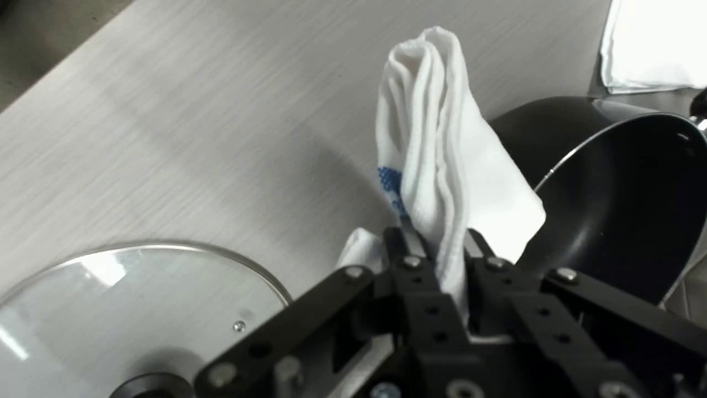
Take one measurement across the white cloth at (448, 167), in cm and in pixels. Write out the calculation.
True span ≈ 5.1 cm
Opposite edges: (389, 198), (500, 142)
Apparent span = √((500 - 389)² + (198 - 142)²) = 124 px
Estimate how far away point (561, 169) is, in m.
0.413
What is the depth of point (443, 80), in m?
0.158
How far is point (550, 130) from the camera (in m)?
0.295
